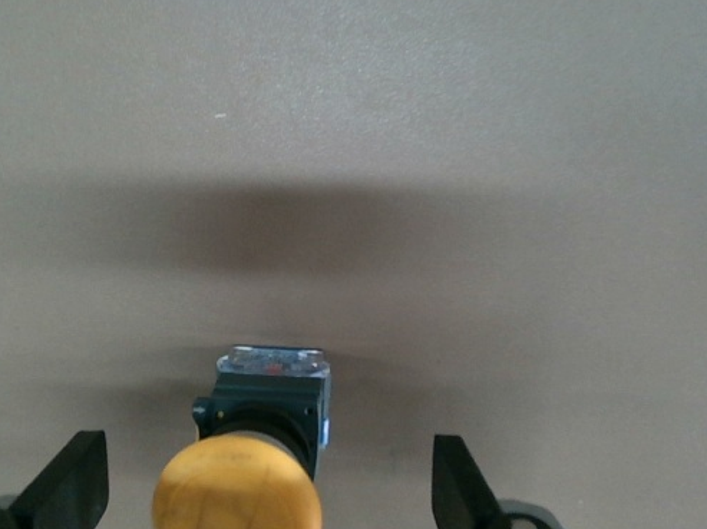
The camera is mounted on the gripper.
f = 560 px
Euclidean distance to the yellow button from fingertips ... 4.4 cm.
